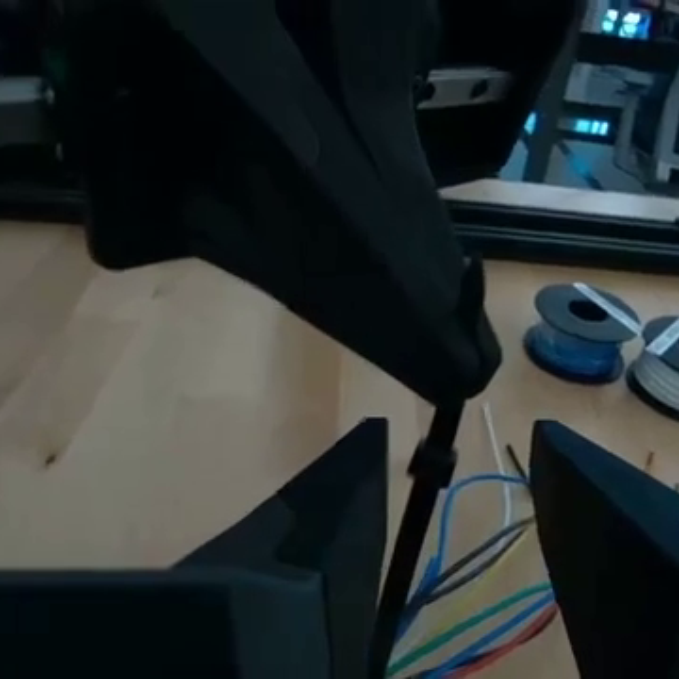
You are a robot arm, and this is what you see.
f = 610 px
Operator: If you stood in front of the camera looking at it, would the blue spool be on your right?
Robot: no
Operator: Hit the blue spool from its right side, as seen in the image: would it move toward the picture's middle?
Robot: yes
